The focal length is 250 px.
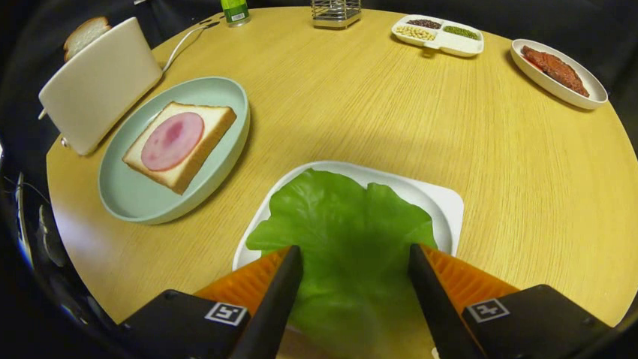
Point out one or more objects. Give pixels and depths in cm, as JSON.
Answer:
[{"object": "ham-topped bread", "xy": [179, 144], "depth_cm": 21.9}, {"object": "white tray", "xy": [446, 204], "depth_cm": 16.4}, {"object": "leafy greens", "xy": [344, 234], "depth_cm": 15.5}]

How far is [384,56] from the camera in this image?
1.003 ft

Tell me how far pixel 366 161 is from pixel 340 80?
14.3 centimetres

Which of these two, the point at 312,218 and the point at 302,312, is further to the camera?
the point at 312,218

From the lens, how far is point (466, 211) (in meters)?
0.164

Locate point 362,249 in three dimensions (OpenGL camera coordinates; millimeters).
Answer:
(26, -51, -149)

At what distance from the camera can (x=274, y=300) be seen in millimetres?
99

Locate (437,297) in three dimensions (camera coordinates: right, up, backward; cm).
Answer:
(5.0, -6.3, -9.0)

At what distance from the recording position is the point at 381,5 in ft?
1.519

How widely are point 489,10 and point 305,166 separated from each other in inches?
23.69

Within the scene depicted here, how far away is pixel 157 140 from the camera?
8.84 inches

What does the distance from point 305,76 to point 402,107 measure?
13.9 centimetres

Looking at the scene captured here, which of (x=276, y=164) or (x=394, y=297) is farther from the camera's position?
(x=276, y=164)

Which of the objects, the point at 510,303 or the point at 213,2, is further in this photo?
the point at 213,2

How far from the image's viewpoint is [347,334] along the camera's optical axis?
0.120m

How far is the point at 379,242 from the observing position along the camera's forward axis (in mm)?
149

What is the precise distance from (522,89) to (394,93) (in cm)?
19.6

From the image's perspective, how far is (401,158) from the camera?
20.1cm
